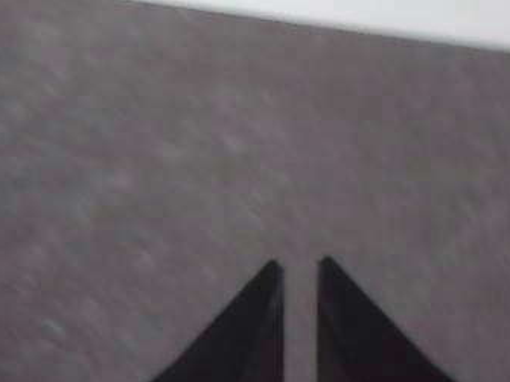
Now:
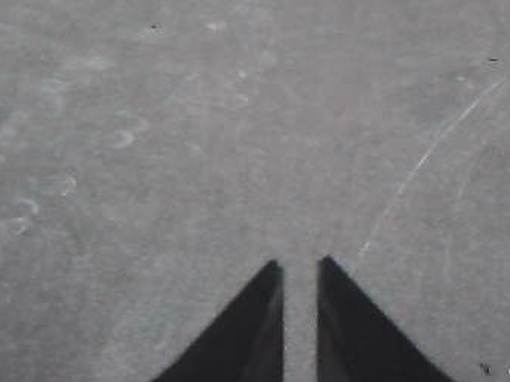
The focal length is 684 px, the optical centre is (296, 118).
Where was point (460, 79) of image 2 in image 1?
[460, 202]
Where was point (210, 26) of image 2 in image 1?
[230, 142]
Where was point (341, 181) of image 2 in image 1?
hidden
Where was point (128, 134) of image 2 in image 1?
[146, 249]
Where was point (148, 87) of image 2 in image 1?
[167, 202]
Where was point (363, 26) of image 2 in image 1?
[370, 145]
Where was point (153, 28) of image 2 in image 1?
[175, 142]
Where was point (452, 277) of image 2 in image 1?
out of view
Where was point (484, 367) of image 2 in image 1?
out of view
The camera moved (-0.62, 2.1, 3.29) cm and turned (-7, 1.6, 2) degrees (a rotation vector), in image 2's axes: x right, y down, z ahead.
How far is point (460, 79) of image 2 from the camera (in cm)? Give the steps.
Same point in image 1: (460, 202)
Lens distortion: small
Without the rotation = (460, 202) rotated by (7, -1.6, -2) degrees = (440, 112)
Parallax in y = 112 - 79 = 33 px
Pixels from centre = 112 - 118 = -6 px
Depth = (focal length * move down - pixels from centre * move ahead) / parallax = (684 * 2.1 - (-6) * 3.29) / 33 = (1436.4 - (-19.74)) / 33 = 1456.14 / 33 = 44.1 cm
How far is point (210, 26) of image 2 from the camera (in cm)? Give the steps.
Same point in image 1: (230, 142)
Lens distortion: small
Without the rotation = (230, 142) rotated by (7, -1.6, -2) degrees = (210, 61)
Parallax in y = 61 - 26 = 35 px
Pixels from centre = 61 - 118 = -57 px
Depth = (focal length * move down - pixels from centre * move ahead) / parallax = (684 * 2.1 - (-57) * 3.29) / 35 = (1436.4 - (-187.53)) / 35 = 1623.93 / 35 = 46.4 cm
